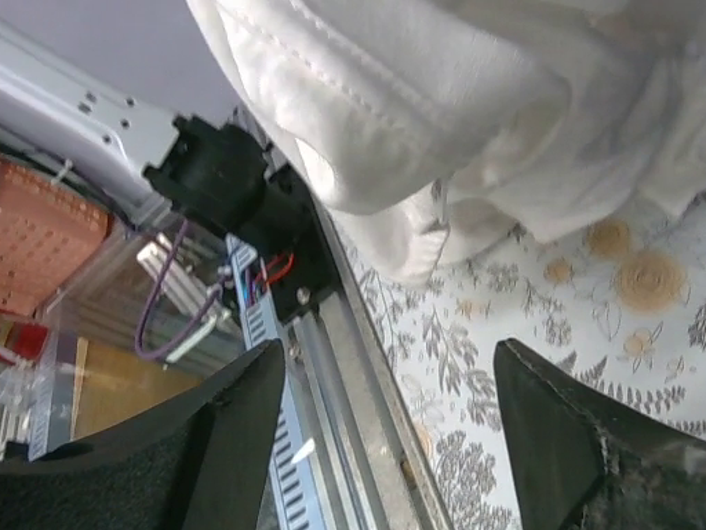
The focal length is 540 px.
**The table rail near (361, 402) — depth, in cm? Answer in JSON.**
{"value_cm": 40.9}

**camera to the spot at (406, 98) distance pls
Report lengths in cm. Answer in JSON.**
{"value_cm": 10.0}

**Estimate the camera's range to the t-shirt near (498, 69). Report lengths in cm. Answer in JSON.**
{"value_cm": 10.4}

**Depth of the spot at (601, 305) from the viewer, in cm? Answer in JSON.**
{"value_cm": 32.7}

